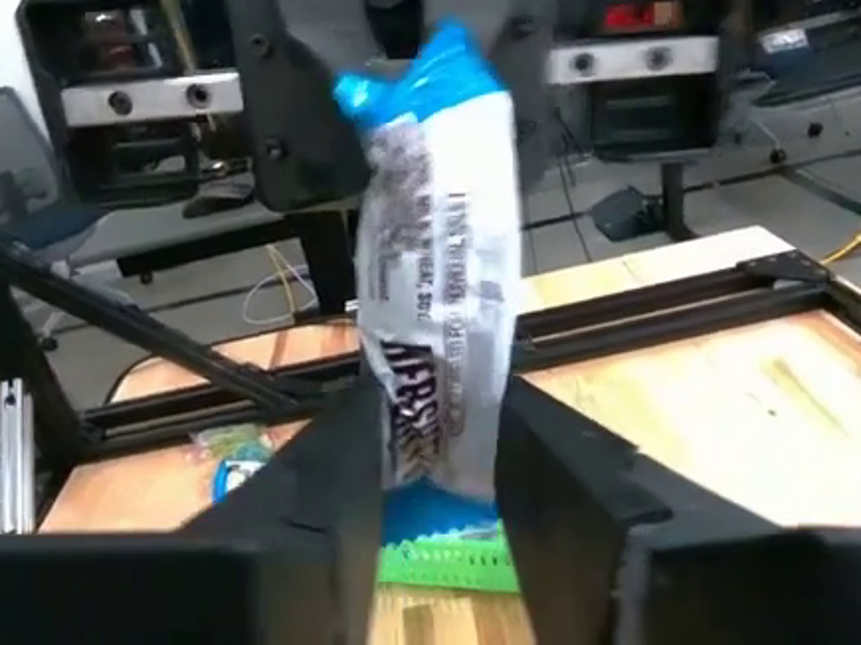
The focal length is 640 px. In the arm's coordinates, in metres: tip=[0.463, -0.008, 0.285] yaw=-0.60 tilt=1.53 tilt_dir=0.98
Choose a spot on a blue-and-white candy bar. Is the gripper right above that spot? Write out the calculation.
Blue-and-white candy bar: at (428, 309)
Where the gripper would land: (444, 397)
Offset right in the picture: about 0.001 m
Offset up in the picture: about -0.004 m
Picture right, in the arm's axes = (cos(yaw), sin(yaw)) = (cos(-0.60), sin(-0.60)) = (0.825, -0.565)
Picture up, in the arm's axes = (-sin(yaw), cos(yaw)) = (0.565, 0.825)
Move = offset right * picture right + offset up * picture up = 0.001 * (0.825, -0.565) + (-0.004) * (0.565, 0.825) = (-0.001, -0.004) m
New position = tip + move = (0.463, -0.008) + (-0.001, -0.004) = (0.462, -0.012) m
Distance to move = sqrt((-0.001)^2 + (-0.004)^2) = 0.004 m
Lined up (within 0.02 m)? 0.004 < 0.02, so yes
